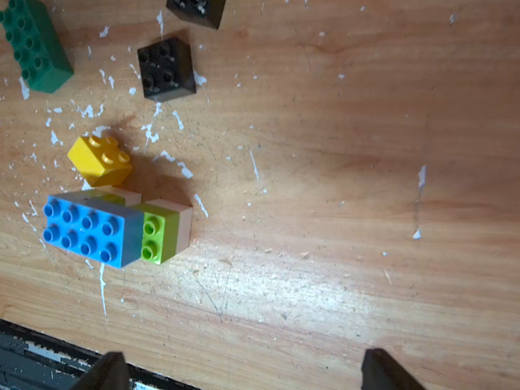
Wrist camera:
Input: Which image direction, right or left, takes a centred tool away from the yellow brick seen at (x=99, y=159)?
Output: Right.
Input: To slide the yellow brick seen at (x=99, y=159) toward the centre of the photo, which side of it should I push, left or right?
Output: Left.
